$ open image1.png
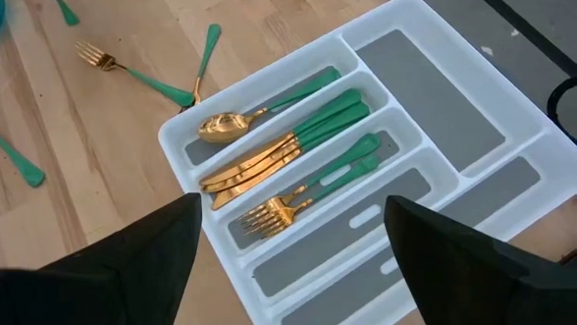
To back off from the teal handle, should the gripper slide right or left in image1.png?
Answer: right
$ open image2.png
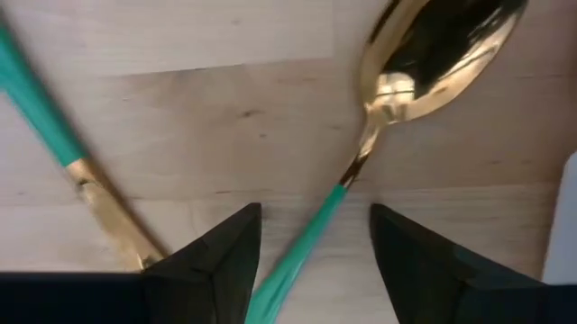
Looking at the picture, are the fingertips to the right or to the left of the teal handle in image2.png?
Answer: right
